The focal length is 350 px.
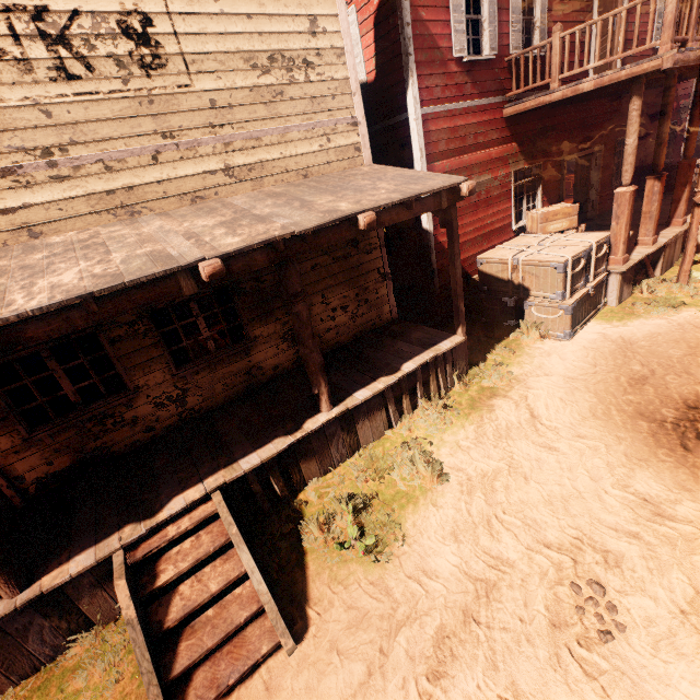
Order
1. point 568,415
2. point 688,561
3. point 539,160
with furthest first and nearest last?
point 539,160 → point 568,415 → point 688,561

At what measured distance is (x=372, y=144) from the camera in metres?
8.52

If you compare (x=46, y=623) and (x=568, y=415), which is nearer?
(x=46, y=623)

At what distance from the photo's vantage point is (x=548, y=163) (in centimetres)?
1023

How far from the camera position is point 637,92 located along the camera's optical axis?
6832mm

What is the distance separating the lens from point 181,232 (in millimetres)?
4207

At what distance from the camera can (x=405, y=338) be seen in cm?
712

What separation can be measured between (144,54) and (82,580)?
6467 millimetres

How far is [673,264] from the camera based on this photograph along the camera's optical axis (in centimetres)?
982

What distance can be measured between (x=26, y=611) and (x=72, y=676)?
89 cm

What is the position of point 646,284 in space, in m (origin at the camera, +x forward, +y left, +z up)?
(9.16, -7.78, 1.70)

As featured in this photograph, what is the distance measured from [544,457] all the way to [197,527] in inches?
198

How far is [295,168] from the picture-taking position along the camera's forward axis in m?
6.00

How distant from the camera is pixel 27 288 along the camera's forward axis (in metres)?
3.15

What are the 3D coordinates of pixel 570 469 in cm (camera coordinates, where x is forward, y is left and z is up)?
(479, -301, -164)

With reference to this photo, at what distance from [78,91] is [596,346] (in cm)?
945

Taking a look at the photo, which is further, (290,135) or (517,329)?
(517,329)

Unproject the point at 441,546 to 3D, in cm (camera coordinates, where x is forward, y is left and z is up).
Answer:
(421, -110, -236)

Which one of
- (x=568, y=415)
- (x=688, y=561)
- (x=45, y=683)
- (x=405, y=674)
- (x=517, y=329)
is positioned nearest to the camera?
(x=405, y=674)

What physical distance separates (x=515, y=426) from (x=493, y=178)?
6681 mm

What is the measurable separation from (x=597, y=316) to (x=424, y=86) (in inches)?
253

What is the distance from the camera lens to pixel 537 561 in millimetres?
3834
